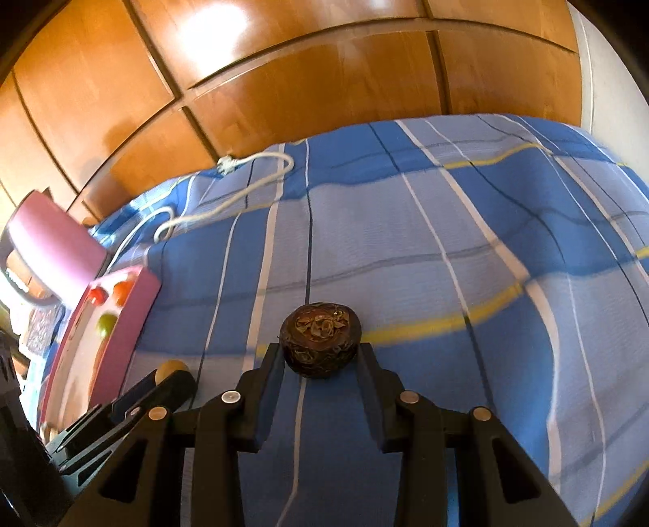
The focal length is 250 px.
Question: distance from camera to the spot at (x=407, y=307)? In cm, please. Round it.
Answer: 14 centimeters

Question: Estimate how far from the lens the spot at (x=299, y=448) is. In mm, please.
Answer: 105 millimeters

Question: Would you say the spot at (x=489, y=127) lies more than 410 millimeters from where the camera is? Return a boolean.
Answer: false

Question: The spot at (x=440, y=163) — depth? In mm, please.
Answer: 205 millimeters

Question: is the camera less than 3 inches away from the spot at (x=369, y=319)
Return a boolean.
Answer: false

